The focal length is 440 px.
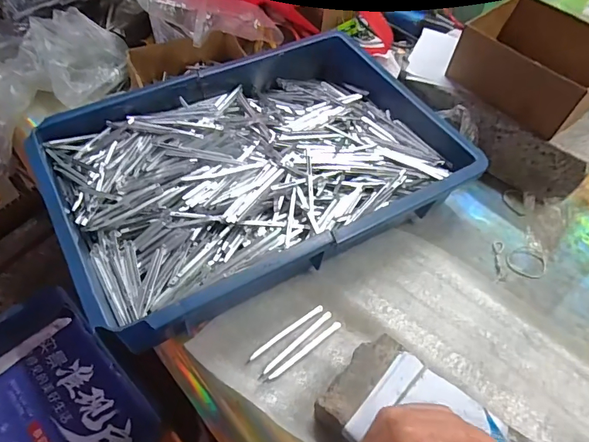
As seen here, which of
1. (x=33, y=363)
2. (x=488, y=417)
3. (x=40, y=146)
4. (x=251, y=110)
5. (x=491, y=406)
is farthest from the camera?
(x=33, y=363)

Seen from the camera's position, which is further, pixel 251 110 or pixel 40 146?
pixel 251 110

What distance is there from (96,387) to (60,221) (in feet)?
1.116

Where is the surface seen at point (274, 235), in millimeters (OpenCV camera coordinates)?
(-21, 15, 450)

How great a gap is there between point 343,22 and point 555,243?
1.473 ft

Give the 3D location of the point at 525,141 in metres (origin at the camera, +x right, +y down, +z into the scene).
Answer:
(0.263, -0.091, 0.521)

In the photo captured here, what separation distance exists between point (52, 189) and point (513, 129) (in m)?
0.504

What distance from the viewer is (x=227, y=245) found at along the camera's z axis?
1.449 feet

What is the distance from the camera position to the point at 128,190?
44.8 cm

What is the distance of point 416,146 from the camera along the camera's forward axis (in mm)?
521

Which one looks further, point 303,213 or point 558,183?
point 558,183

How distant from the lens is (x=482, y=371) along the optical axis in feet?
1.362

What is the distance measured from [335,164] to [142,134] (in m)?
0.222

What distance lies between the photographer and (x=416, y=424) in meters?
0.277

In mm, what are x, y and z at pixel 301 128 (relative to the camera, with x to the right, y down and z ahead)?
(7, -111, 523)

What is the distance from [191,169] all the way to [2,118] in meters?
0.290

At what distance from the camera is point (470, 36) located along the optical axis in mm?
507

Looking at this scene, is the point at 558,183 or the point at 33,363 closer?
the point at 558,183

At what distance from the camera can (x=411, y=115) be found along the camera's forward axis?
54.2cm

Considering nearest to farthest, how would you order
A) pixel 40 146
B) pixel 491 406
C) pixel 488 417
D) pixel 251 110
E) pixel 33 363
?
pixel 488 417 → pixel 491 406 → pixel 40 146 → pixel 251 110 → pixel 33 363

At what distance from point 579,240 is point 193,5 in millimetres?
532

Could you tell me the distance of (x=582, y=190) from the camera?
57.1cm

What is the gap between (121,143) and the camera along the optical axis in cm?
46.8
